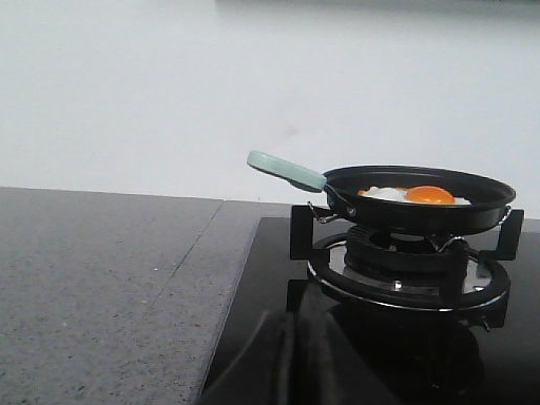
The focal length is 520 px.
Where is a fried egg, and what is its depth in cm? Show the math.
Location: (413, 194)
Edge pixels: (358, 192), (453, 195)
Size in the image = √((453 - 358)² + (195 - 192)²) = 95 px
Physical size ≈ 8.4 cm
Distance from the camera = focal length · physical size / size in the image = 520 · 8.4 / 95 = 46.0 cm
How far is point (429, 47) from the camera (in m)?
0.68
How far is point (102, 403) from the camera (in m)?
0.28
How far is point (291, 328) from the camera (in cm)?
11.3
